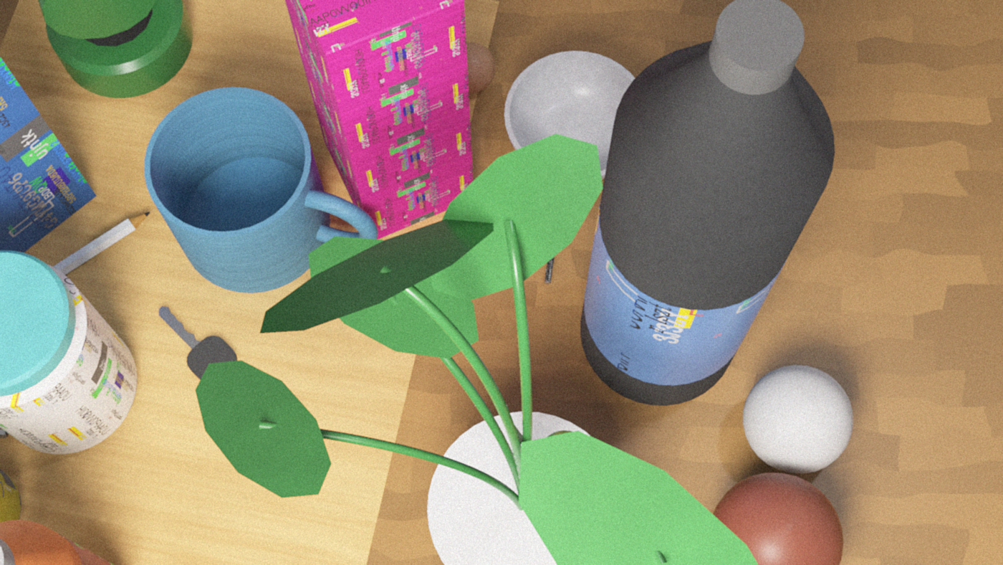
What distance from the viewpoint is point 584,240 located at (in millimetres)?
751

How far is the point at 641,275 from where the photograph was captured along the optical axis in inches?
22.00

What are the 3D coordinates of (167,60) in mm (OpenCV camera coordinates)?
(-198, -131, 768)

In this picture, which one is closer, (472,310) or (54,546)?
(472,310)

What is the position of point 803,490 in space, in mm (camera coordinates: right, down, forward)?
(149, 103, 639)

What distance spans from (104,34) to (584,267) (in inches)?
11.81

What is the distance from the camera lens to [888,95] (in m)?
0.785

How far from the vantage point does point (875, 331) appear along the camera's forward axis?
0.731 meters

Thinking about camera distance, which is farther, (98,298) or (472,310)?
(98,298)

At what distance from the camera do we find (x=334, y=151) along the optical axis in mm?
726

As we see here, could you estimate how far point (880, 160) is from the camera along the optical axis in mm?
769

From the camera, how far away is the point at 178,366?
72.3cm

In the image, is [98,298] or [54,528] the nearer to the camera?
[54,528]

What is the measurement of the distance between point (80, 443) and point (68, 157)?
15.6 centimetres

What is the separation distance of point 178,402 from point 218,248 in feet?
0.319

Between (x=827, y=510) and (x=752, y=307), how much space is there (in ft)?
0.390

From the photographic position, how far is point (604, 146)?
0.768 metres

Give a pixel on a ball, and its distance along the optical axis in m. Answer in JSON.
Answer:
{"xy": [783, 520], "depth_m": 0.626}
